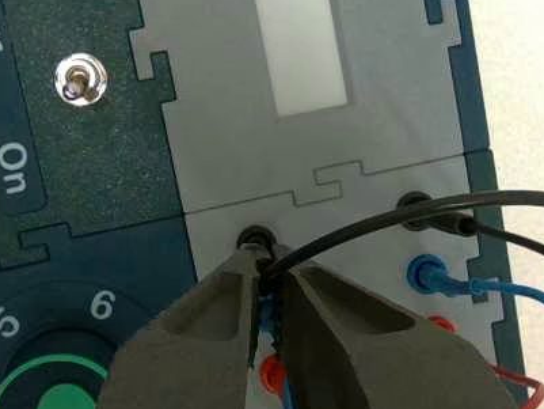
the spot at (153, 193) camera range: 7.5 in
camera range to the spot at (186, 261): 7.7 in
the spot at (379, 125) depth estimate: 7.8 in
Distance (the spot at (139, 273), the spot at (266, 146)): 2.4 in
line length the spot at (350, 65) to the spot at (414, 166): 1.6 in
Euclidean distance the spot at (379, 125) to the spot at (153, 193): 3.1 in
